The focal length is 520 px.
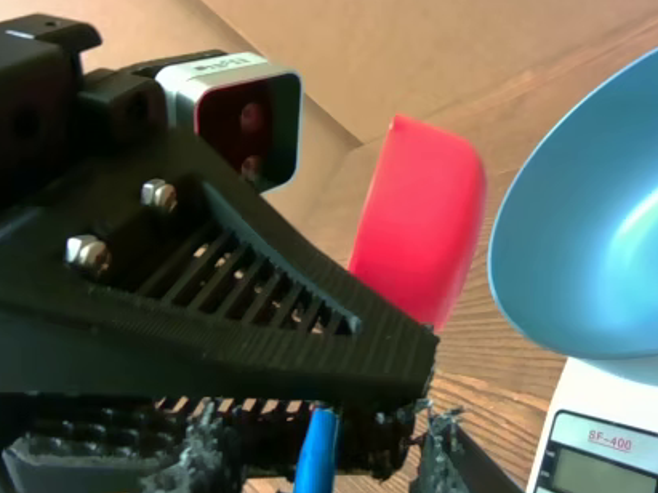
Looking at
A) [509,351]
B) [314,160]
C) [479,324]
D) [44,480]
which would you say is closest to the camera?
[44,480]

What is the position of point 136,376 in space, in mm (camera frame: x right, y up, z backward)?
(-29, -20, -80)

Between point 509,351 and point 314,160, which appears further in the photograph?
point 314,160

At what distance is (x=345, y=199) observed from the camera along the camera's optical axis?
85.1 centimetres

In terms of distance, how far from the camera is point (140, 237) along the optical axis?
9.7 cm

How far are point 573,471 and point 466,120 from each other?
0.481 meters

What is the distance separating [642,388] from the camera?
240mm

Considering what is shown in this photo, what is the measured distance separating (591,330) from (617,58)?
316 mm

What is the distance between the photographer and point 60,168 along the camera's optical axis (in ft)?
0.344

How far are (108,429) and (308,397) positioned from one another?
0.141 ft

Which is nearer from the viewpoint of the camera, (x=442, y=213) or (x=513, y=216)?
(x=442, y=213)

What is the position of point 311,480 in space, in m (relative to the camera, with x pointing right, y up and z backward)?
(-0.003, -0.035, -0.078)

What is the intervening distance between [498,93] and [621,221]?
381 millimetres

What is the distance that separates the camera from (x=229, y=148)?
0.523 ft

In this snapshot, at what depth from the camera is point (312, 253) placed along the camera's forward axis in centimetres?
10.4

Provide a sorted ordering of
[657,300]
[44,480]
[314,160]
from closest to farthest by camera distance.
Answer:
[44,480]
[657,300]
[314,160]

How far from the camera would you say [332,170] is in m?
1.012

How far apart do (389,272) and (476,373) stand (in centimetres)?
28.5

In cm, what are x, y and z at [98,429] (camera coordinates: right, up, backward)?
(-4.4, -3.5, -10.0)

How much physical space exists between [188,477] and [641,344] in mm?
248

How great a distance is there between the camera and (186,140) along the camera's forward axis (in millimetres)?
118

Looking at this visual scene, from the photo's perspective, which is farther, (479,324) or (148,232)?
(479,324)

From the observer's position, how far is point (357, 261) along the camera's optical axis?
0.389ft
